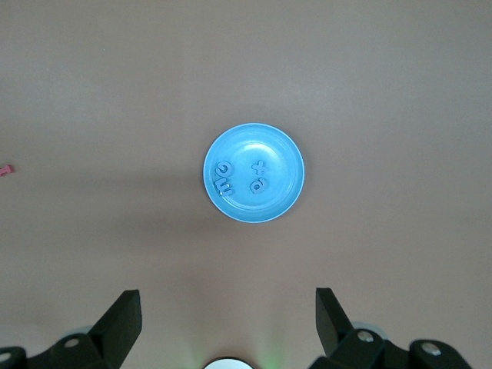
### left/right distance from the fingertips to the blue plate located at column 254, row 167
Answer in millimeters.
right by 28 mm

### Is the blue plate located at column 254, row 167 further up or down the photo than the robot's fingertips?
up

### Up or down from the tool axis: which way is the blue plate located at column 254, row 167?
up

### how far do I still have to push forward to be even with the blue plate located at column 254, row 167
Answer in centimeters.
around 44.5 cm

